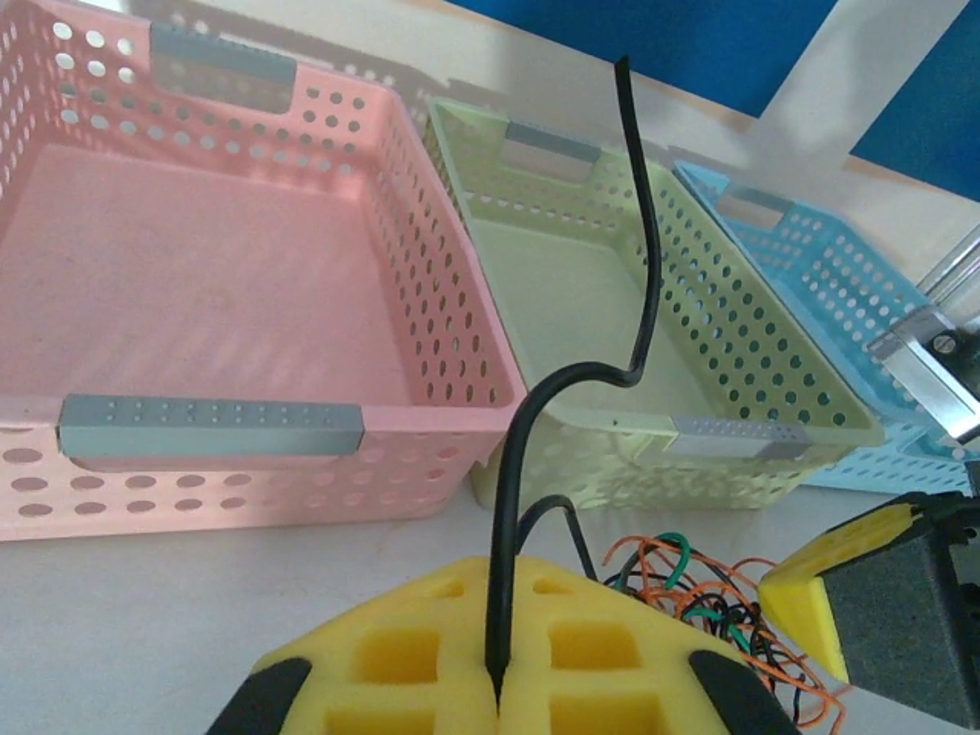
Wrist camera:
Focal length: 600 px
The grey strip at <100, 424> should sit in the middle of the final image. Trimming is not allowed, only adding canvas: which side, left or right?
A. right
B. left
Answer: B. left
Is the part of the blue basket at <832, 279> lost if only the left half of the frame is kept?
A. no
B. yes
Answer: B. yes
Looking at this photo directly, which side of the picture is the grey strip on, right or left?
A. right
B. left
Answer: B. left
